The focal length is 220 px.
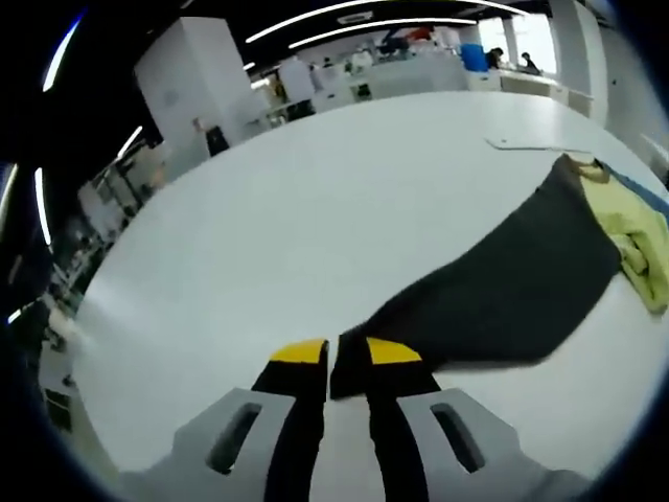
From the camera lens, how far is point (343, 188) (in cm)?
31.3

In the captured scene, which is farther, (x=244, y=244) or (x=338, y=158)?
(x=338, y=158)

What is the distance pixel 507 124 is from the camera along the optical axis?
0.337 metres

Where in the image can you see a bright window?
[531, 37]

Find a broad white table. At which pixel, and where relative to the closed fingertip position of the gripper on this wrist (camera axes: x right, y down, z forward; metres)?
[314, 220], offset (-0.036, -0.086, 0.160)

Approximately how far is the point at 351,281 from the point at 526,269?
0.160 meters

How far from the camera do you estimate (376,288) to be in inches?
7.53

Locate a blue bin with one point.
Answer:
(475, 56)

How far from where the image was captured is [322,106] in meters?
1.854

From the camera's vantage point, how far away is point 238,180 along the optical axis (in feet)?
1.643

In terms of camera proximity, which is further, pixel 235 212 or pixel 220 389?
pixel 235 212

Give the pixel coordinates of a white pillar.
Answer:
(193, 88)

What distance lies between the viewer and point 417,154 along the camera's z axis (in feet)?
1.060

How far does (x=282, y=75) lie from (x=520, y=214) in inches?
92.26

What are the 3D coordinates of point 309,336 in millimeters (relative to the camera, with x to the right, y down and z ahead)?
(-29, 77, 181)

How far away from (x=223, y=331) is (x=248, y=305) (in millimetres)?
45

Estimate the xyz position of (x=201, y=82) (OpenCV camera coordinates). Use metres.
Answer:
(-1.742, -2.019, 1.711)

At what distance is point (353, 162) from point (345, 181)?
0.195 ft

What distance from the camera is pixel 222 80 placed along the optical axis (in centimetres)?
197.4

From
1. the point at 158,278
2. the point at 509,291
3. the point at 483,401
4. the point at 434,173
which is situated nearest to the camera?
the point at 483,401

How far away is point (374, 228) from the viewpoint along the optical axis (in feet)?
0.787
